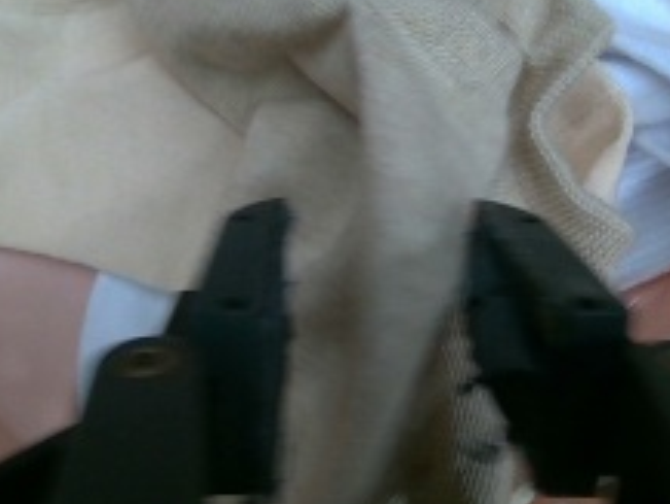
**Estimate how far from the lens point x=619, y=13 is. Report lengths in centimeters.**
17.1

**How far does the camera sit from the beige sock at x=350, y=85? Report lengths in centimeters.**
11.3

**What's the z-distance of point x=402, y=316 from the camera? Report lengths in centimeters.**
9.9

**Check if point x=282, y=35 is closer to camera than point x=640, y=153. Reply YES or NO.**
YES

**What distance is point x=606, y=78 from the camera at? Report lengths in centimeters.**
14.2

**Please report how much more distance separates the camera from point x=282, y=122 than from point x=430, y=193. Report lengths in centimeters.**
2.8

